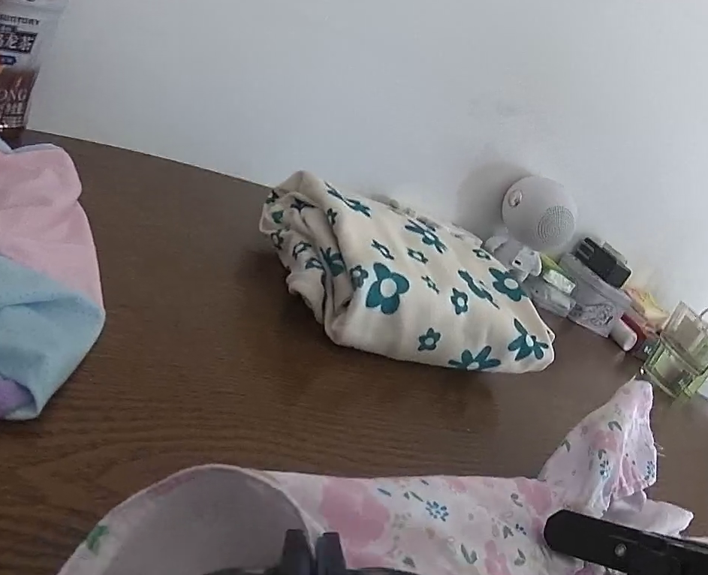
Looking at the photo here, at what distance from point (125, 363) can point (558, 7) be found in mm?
549

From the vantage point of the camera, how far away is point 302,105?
0.49 m

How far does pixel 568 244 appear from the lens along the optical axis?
2.299 feet

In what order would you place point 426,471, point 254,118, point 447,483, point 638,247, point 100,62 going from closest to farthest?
point 447,483
point 426,471
point 100,62
point 254,118
point 638,247

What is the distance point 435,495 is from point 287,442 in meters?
0.06

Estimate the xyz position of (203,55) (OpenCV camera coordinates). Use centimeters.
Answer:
(-11.8, -19.9, 42.8)

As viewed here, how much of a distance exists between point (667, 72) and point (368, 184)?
1.412 ft

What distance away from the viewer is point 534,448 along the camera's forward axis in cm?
30.9

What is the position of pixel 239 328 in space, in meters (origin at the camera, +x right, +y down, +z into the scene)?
(-0.055, 0.019, 0.264)

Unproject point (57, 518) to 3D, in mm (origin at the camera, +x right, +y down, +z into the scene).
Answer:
(-83, 61, 130)

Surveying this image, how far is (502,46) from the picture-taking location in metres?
0.52

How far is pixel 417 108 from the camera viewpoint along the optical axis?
0.53 metres

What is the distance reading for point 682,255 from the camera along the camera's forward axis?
31.50 inches

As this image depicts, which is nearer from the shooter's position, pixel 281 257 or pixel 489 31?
pixel 281 257

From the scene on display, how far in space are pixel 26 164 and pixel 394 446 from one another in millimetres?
252

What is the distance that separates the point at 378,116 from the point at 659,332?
0.49 m

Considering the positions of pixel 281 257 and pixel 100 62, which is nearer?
pixel 281 257

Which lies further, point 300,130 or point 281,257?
point 300,130

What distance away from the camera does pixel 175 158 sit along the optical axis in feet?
1.52

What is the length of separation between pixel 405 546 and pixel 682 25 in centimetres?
71.6

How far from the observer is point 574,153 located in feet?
2.04

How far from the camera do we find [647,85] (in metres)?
0.60

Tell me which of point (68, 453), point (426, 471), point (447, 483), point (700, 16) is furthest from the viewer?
point (700, 16)
